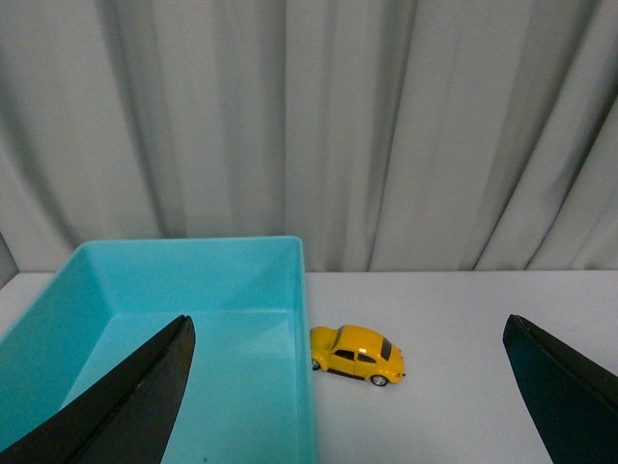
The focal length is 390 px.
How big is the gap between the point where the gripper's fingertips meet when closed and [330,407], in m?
0.303

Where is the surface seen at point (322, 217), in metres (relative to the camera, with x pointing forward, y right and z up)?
(0.482, 0.017, 0.026)

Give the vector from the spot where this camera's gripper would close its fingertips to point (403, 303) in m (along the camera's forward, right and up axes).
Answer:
(0.394, 0.113, -0.063)

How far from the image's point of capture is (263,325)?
450mm

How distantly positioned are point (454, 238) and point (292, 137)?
10.06 inches

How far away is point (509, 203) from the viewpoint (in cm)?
48.1

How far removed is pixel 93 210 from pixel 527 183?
1.748 feet

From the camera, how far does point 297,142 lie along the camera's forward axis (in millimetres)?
419

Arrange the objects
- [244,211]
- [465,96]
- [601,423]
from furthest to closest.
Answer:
[244,211] → [465,96] → [601,423]

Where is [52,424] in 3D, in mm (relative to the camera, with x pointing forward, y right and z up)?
(63, -42, -31)

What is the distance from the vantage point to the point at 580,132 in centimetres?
44.0

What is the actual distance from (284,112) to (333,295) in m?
0.236

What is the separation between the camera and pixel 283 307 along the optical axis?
0.471 m

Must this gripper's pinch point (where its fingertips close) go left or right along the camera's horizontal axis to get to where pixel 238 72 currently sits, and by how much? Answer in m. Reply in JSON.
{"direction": "left", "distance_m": 0.079}

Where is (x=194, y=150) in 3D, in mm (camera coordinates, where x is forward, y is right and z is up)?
(427, -127, 97)

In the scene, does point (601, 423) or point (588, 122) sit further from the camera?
point (588, 122)

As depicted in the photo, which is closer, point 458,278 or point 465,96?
point 465,96

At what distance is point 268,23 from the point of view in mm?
367

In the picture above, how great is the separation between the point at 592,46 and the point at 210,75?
37.8 centimetres

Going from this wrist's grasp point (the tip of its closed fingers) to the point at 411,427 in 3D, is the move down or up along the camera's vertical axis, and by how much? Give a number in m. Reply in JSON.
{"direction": "down", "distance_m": 0.154}

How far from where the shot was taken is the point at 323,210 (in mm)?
476

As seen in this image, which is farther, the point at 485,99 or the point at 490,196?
the point at 490,196

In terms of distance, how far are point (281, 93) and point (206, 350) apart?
0.287 m

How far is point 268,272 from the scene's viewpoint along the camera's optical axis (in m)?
0.444

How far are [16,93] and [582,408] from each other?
516 millimetres

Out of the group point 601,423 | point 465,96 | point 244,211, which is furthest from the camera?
point 244,211

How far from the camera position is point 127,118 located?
1.320 feet
